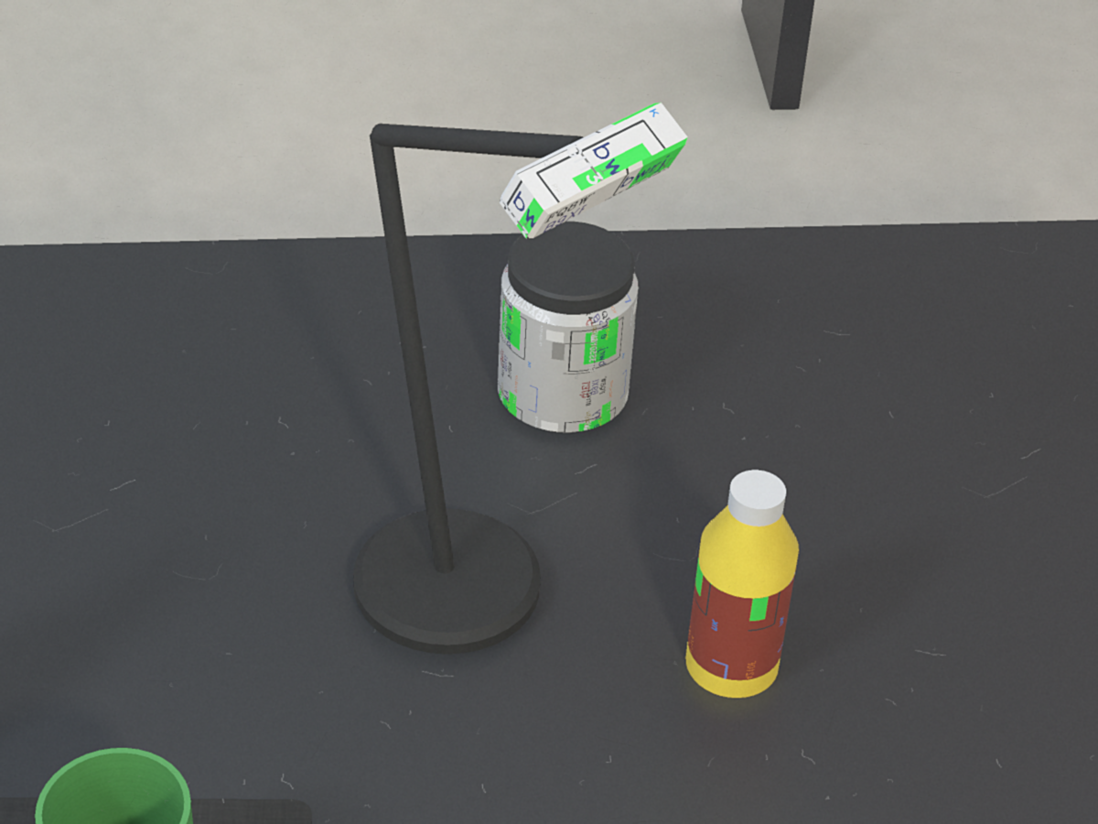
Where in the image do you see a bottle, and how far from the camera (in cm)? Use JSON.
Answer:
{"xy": [743, 590], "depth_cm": 121.2}

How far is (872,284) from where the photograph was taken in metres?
1.558

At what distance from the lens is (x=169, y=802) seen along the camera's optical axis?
3.579 feet

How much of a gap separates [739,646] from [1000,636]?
17.7 cm

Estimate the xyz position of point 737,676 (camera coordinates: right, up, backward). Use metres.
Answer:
(0.107, -0.150, -1.260)

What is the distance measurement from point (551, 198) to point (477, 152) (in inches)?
4.06

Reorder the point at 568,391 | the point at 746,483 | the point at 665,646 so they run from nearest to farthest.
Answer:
the point at 746,483, the point at 665,646, the point at 568,391

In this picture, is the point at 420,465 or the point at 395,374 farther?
the point at 395,374

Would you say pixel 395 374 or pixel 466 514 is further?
pixel 395 374

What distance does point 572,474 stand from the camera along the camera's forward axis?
4.601 ft

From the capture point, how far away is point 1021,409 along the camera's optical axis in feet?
4.813

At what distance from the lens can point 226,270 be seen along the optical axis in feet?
5.044

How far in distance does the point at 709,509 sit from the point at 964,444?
182 mm

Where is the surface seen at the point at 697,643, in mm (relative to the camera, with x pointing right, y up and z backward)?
(84, -131, -1261)

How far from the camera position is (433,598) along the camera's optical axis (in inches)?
50.97

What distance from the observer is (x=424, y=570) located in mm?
1310

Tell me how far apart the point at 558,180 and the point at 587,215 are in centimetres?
162.8

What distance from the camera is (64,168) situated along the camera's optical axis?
2646 mm
